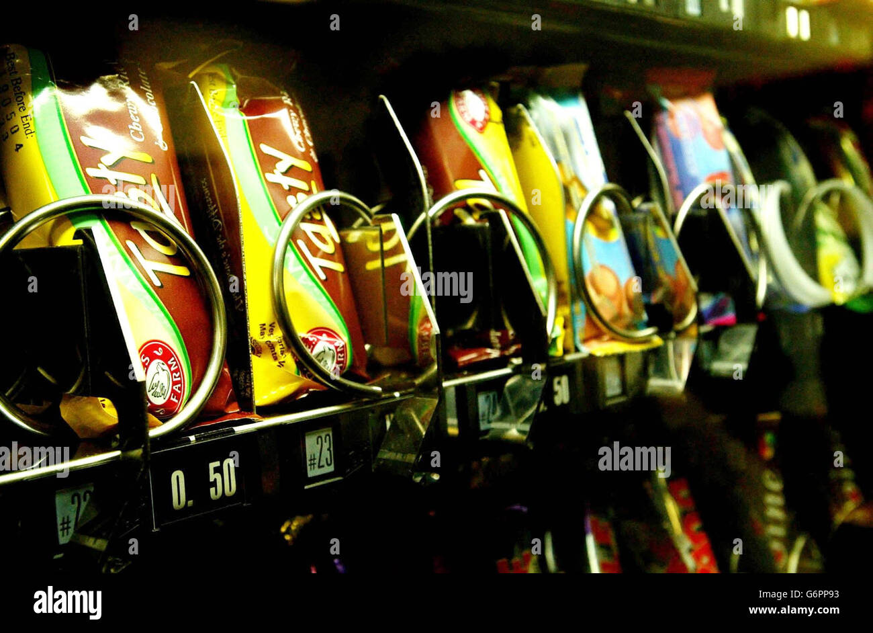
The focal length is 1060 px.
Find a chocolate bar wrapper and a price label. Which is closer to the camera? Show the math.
Chocolate bar wrapper: at (249, 222), depth ≈ 43.9 cm
Price label: at (195, 480), depth ≈ 38.0 cm
Depths: 38.0 < 43.9
Answer: price label
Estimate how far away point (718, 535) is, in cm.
60.2
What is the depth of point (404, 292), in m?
0.437
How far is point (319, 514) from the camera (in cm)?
48.7
